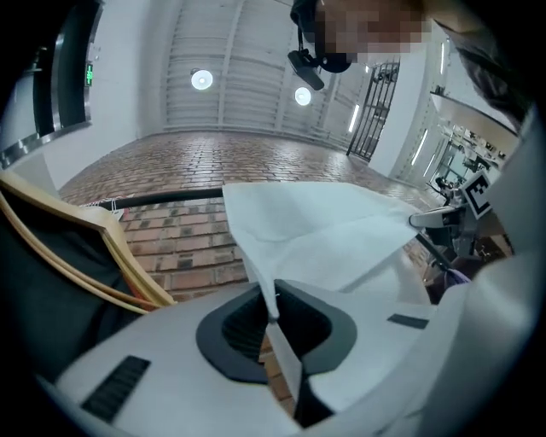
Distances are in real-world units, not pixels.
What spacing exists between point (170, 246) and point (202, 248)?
11.0cm

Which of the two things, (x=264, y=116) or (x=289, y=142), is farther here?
(x=264, y=116)

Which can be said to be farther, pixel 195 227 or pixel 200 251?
pixel 195 227

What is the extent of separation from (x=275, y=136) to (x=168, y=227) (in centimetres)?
371.4

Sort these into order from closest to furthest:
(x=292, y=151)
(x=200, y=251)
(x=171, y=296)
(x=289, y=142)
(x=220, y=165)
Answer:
1. (x=171, y=296)
2. (x=200, y=251)
3. (x=220, y=165)
4. (x=292, y=151)
5. (x=289, y=142)

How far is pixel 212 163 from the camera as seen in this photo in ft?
3.030

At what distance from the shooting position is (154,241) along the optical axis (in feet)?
1.102

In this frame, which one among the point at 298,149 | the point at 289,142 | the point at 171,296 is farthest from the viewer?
the point at 289,142

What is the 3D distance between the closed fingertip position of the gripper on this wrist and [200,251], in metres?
0.340

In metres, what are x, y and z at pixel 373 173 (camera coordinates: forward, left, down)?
(2.140, -2.022, -0.843)

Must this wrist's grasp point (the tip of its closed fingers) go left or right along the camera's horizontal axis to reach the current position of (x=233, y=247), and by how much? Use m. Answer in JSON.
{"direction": "left", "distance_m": 0.132}

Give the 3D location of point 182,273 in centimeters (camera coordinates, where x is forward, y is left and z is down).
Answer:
(29.0, 24.5, 15.8)

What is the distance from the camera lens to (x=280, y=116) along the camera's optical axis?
3.707 metres

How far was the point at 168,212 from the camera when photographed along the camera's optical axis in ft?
1.468

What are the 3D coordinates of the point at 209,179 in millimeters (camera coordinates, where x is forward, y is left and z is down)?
(705, 375, -213)

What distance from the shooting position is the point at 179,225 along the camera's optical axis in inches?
16.13

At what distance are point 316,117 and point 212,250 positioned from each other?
18.748 ft

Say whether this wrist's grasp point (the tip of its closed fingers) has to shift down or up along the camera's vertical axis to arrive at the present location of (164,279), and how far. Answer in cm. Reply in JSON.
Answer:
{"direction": "down", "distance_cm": 11.7}

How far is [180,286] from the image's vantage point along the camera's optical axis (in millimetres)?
263

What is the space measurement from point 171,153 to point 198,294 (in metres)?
1.439

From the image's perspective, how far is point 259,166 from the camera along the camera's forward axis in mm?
1028

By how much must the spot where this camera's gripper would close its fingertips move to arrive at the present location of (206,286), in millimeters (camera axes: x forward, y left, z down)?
(173, 178, 127)

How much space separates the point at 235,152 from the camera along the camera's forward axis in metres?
1.272

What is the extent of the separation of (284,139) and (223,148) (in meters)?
2.125

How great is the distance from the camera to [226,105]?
9.810ft

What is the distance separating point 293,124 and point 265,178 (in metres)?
4.484

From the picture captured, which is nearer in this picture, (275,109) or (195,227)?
(195,227)
